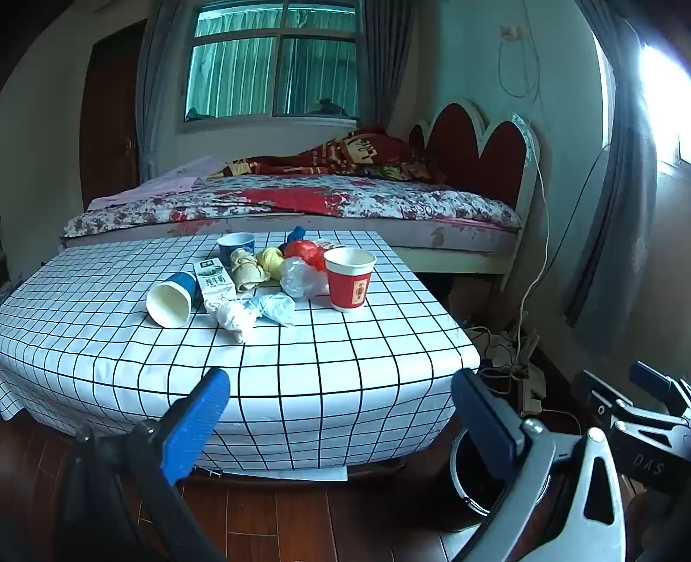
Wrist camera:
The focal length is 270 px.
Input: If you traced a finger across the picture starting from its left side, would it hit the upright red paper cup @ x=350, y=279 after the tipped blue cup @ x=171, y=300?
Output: yes
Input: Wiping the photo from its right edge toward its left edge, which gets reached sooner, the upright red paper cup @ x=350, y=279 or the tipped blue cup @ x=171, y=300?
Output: the upright red paper cup
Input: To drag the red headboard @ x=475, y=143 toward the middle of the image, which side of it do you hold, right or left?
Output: left
